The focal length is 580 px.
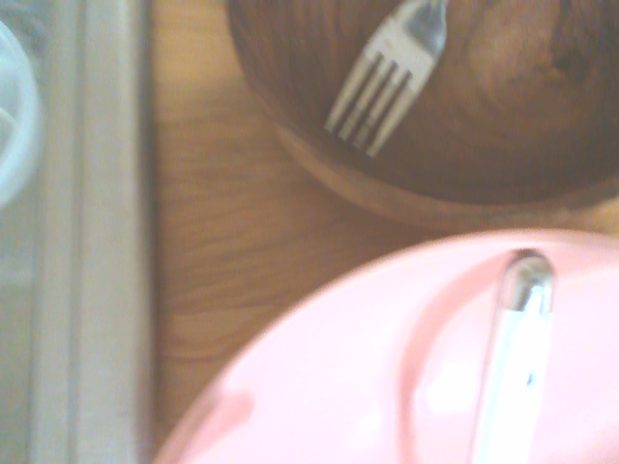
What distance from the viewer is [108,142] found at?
23.5 cm

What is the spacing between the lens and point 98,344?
0.22 m

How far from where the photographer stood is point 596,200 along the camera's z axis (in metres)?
0.18

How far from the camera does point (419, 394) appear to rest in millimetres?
208

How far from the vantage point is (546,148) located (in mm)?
232

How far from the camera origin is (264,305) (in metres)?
0.23

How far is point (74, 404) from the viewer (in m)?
0.21

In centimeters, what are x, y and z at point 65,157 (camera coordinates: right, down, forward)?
(-9.7, -2.8, 23.4)

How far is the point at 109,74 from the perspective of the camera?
0.24 meters

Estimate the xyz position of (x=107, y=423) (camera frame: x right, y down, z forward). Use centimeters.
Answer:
(-7.2, 7.0, 21.0)

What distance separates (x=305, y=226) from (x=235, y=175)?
36 mm

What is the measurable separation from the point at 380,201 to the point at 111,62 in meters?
0.13

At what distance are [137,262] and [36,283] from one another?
0.124 ft

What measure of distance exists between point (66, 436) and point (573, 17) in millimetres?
257
